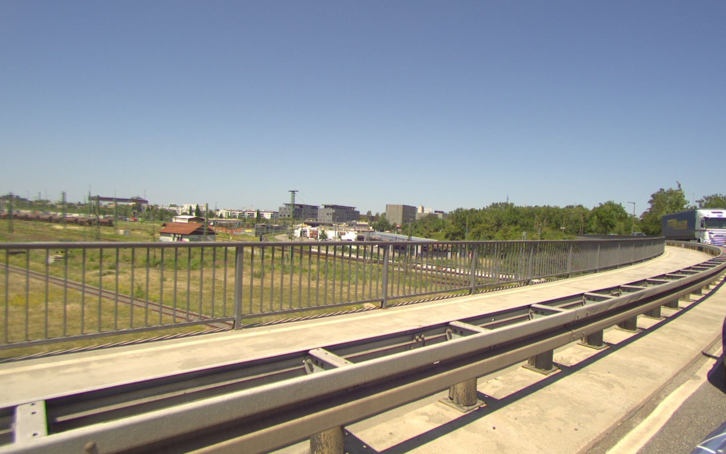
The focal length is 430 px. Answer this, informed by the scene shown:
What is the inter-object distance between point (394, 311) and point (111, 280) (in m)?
39.4

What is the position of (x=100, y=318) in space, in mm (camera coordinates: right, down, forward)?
(-22879, 7685, 37418)

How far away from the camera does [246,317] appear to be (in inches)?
1587

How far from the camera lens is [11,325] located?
1368 inches

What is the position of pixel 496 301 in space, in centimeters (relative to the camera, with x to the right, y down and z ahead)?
(229, 123, 729)

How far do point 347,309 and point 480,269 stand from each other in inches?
1510

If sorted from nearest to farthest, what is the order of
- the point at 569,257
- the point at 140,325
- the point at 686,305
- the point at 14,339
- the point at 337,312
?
the point at 686,305 → the point at 569,257 → the point at 14,339 → the point at 140,325 → the point at 337,312

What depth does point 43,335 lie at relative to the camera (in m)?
32.1

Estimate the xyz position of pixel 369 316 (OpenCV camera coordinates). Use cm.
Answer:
(62, 861, 4285)

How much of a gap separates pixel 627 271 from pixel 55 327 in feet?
129

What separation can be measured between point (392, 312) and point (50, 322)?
1197 inches

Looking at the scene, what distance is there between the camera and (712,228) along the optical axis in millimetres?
41940

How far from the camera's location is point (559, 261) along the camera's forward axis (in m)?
10.7

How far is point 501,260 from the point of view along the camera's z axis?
8.73 metres

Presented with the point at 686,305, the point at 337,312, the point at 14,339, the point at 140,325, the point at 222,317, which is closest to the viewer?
the point at 686,305

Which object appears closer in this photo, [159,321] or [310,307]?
[159,321]

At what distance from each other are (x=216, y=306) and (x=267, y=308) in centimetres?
530

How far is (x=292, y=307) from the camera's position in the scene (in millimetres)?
45541

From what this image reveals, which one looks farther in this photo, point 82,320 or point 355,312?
point 355,312

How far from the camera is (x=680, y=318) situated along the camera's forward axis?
679cm

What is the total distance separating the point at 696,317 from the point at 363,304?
39.1m

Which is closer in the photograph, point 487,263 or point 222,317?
point 487,263

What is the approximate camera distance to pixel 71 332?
33.0m
